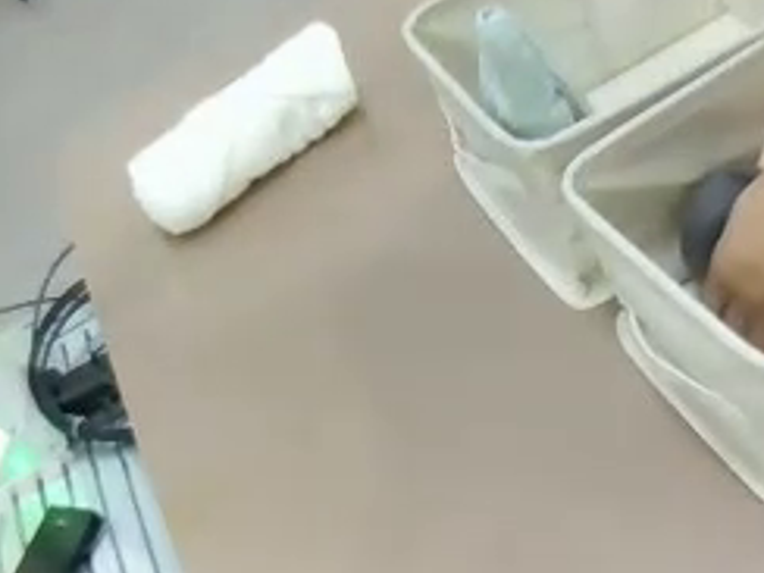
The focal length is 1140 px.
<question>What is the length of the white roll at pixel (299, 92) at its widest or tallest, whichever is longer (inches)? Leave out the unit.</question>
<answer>8.4</answer>
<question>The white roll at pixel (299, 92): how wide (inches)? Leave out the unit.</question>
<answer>3.3</answer>
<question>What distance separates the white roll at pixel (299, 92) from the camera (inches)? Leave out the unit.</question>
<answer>37.3</answer>
